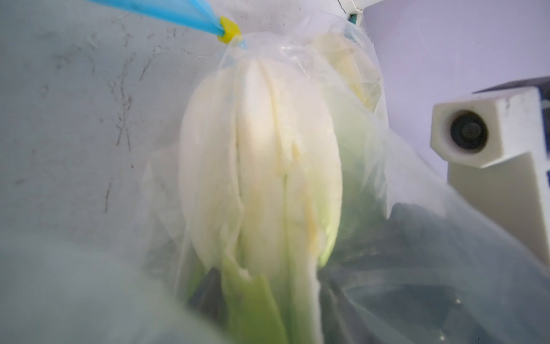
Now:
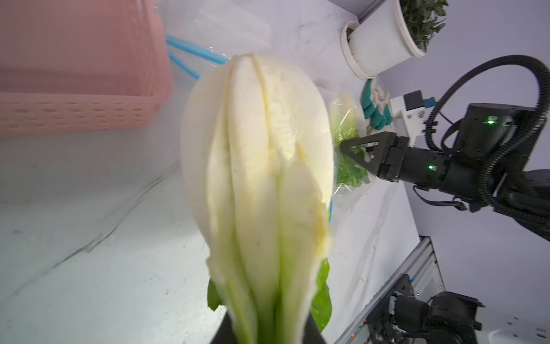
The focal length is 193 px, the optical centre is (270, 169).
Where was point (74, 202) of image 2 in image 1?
out of view
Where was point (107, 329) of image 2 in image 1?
out of view
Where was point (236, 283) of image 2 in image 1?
moved
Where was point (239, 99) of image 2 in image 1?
moved
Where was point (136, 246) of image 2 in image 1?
out of view
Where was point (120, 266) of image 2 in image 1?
out of view
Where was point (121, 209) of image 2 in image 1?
out of view
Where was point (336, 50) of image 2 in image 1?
out of view
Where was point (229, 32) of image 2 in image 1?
out of view
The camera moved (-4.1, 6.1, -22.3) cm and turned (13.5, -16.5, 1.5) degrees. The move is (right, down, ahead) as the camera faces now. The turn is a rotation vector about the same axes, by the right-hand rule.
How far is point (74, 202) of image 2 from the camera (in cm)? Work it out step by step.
Same point in image 1: out of view, so can't triangulate
Estimated depth ≈ 18.9 cm
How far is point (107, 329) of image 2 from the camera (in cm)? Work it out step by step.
Same point in image 1: out of view, so can't triangulate
Estimated depth ≈ 18.5 cm
